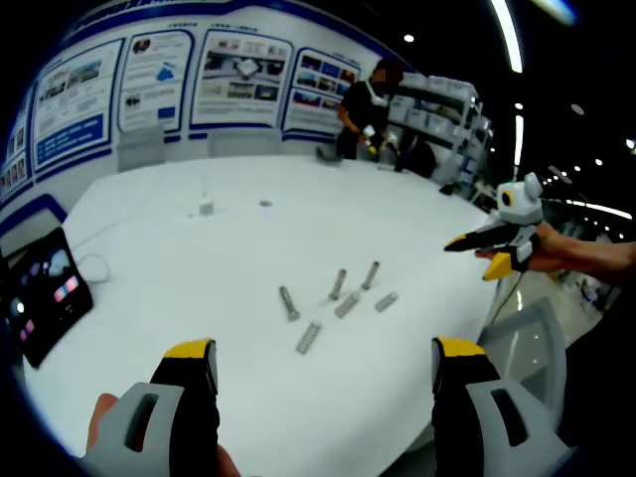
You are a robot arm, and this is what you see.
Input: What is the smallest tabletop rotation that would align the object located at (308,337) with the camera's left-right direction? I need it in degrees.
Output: 64
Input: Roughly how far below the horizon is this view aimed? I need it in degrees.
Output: 32
